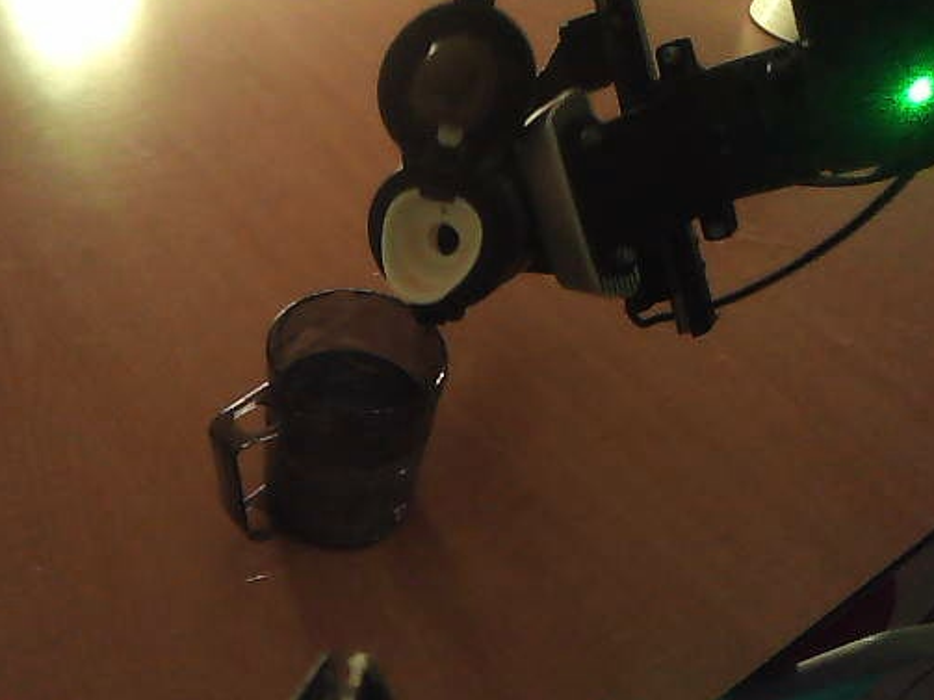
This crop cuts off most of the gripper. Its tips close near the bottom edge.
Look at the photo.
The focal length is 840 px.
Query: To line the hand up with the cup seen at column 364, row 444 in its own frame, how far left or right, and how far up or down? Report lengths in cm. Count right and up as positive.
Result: -1.8, -12.5
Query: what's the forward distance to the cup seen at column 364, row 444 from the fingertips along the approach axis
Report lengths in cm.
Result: 22.2
